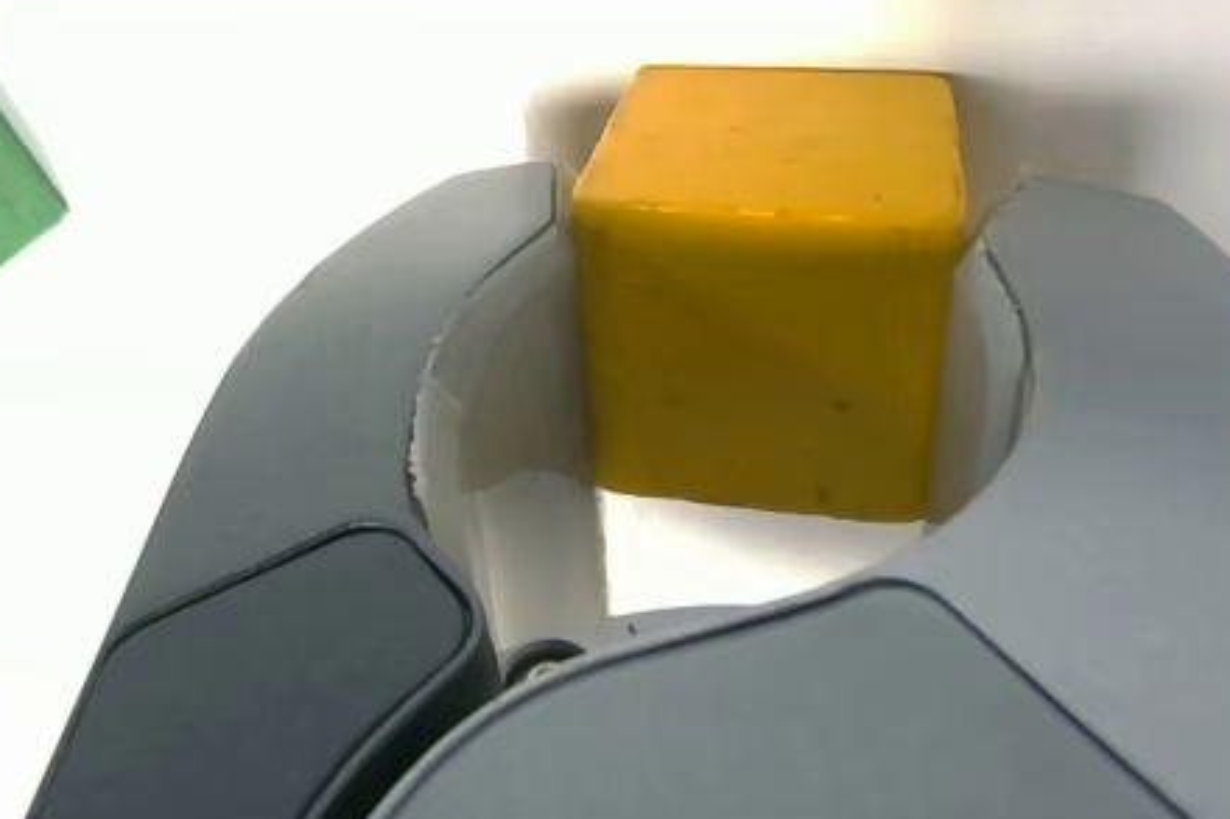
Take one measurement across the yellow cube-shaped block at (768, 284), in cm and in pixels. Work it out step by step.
Physical size ≈ 5.5 cm
Opposite edges: (761, 509), (776, 67)
Size in pixels = √((776 − 761)² + (509 − 67)²) = 442 px
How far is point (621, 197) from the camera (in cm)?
11.1
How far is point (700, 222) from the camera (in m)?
0.108
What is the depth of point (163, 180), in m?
0.174
